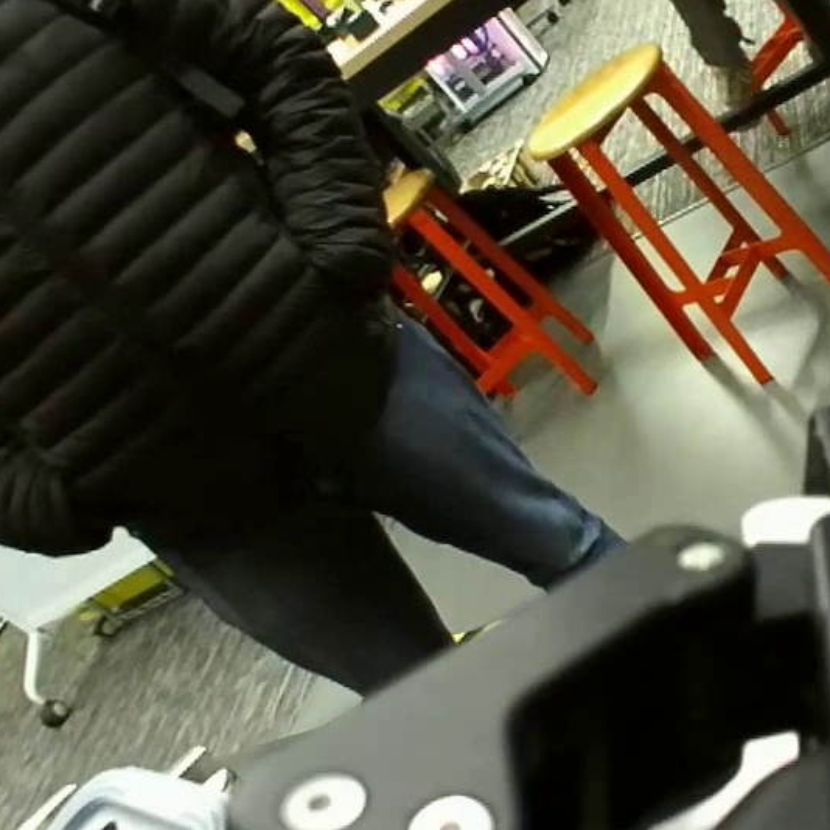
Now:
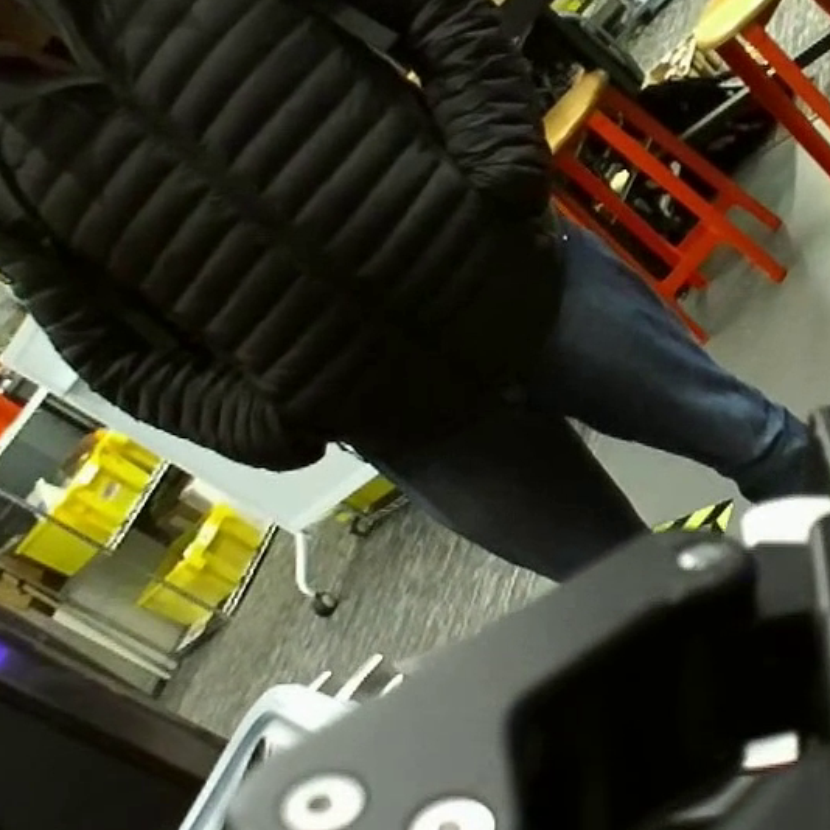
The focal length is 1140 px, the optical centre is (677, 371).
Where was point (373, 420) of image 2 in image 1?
[173, 504]
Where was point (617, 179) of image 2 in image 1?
[430, 280]
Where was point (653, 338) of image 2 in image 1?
[478, 436]
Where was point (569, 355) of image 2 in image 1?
[394, 448]
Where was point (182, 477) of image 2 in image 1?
out of view
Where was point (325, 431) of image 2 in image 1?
[117, 513]
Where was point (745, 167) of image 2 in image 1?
[558, 280]
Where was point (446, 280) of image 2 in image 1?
[271, 358]
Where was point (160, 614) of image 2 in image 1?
out of view
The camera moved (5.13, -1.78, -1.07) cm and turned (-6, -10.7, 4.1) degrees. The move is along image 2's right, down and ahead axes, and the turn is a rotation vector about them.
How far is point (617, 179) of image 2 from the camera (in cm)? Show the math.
In image 1: (430, 280)
Lens distortion: small
With the camera's turn undone = (430, 280) rotated by (6, 10.7, -4.1) degrees = (635, 172)
Disparity in x = 635 - 617 = 18 px
Pixels from centre = 635 - 677 = -42 px
Depth = (focal length × move right - pixels from centre × move ahead) / disparity = (1140 × 5.13 - (-42) × (-1.07)) / 18 = (5848.2 - 44.94) / 18 = 5803.26 / 18 = 322.4 cm
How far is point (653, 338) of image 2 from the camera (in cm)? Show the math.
In image 1: (478, 436)
Lens distortion: small
With the camera's turn undone = (478, 436) rotated by (6, 10.7, -4.1) degrees = (694, 322)
Disparity in x = 694 - 653 = 41 px
Pixels from centre = 694 - 677 = 17 px
Depth = (focal length × move right - pixels from centre × move ahead) / disparity = (1140 × 5.13 - 17 × (-1.07)) / 41 = (5848.2 - (-18.19)) / 41 = 5866.39 / 41 = 143.1 cm
